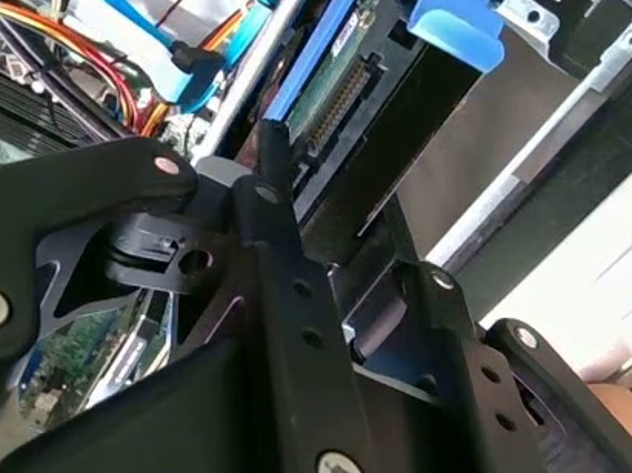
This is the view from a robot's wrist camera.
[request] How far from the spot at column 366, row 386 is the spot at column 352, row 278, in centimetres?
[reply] Just about 5.2 centimetres.
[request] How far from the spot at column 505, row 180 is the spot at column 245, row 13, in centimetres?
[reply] Just about 12.8 centimetres.
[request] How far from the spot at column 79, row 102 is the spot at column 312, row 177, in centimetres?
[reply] Just about 16.6 centimetres.
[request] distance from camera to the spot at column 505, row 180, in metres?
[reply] About 0.181 metres.
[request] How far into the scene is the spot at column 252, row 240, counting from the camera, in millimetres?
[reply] Around 99 millimetres.
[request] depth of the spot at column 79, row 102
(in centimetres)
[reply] About 25.8 centimetres.
